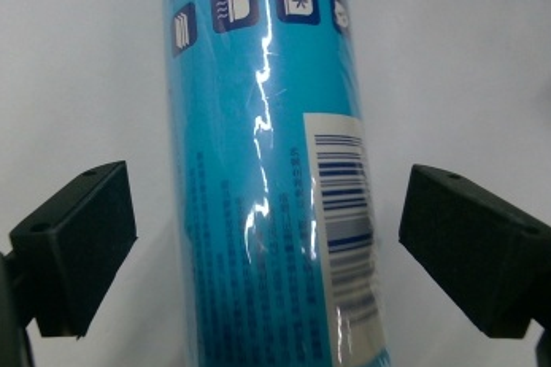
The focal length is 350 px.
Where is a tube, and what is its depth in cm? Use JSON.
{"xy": [273, 191], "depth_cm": 8.0}
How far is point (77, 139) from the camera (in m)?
0.147
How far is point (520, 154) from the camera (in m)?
0.145
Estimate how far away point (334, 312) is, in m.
0.079
